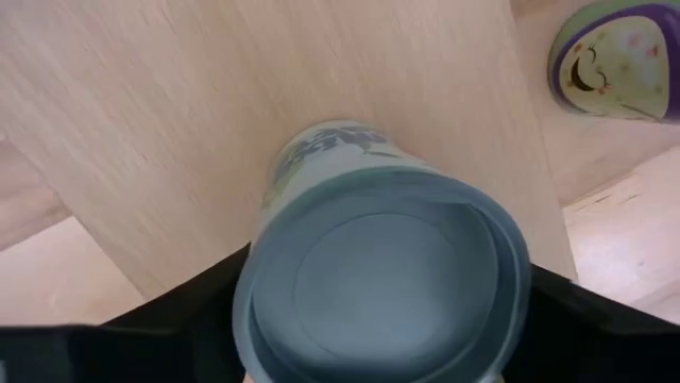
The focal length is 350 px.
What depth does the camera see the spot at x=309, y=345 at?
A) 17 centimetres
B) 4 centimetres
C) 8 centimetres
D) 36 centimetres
C
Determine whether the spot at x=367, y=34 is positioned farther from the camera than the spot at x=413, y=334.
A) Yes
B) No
A
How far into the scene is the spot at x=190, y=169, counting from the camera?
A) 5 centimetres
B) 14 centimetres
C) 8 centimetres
B
